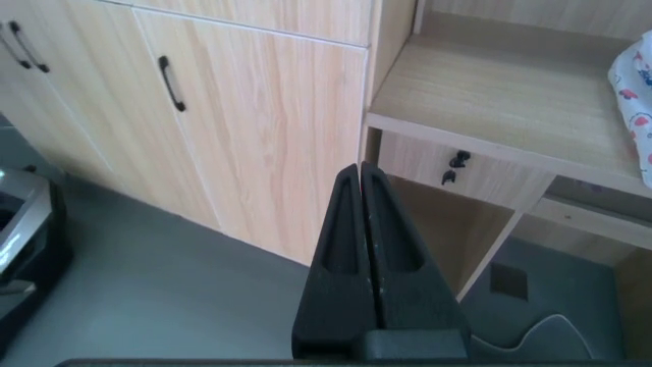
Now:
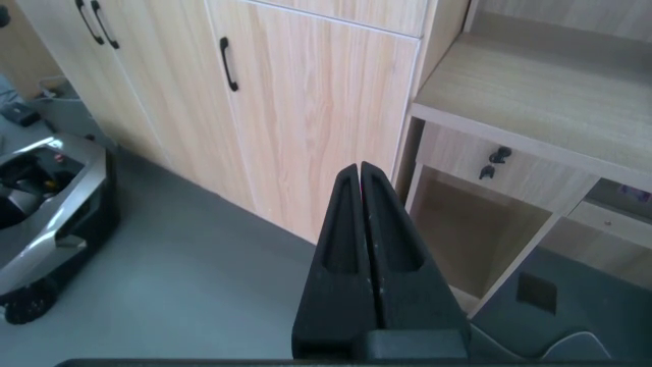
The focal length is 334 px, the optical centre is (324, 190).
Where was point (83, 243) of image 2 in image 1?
[31, 286]
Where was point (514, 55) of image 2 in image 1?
[465, 55]
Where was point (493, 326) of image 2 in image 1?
[470, 321]
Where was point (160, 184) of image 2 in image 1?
[116, 210]
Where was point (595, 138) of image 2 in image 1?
[548, 135]
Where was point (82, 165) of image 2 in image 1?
[22, 201]
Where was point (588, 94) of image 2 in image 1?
[538, 90]
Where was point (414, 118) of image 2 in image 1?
[370, 128]
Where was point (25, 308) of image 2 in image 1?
out of view
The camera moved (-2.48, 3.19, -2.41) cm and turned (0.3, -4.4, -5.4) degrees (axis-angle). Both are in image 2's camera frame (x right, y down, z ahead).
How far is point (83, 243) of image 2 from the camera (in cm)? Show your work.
Same point in image 1: (31, 286)
Lens distortion: small
Corrected for the turn = (31, 286) rotated by (-0.3, 4.4, 5.4) degrees = (66, 257)
Disparity in x = 66 - 83 = -17 px
Pixels from centre = 66 - 324 = -258 px
Depth = (focal length * move right - pixels from centre * move ahead) / disparity = (334 * (-2.48) - (-258) * (-2.41)) / (-17) = (-828.32 - 621.78) / (-17) = -1450.1 / (-17) = 85.3 cm
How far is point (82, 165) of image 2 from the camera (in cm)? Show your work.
Same point in image 1: (22, 201)
Lens distortion: small
Corrected for the turn = (22, 201) rotated by (-0.3, 4.4, 5.4) degrees = (66, 176)
Disparity in x = 66 - 82 = -16 px
Pixels from centre = 66 - 324 = -258 px
Depth = (focal length * move right - pixels from centre * move ahead) / disparity = (334 * (-2.48) - (-258) * (-2.41)) / (-16) = (-828.32 - 621.78) / (-16) = -1450.1 / (-16) = 90.6 cm
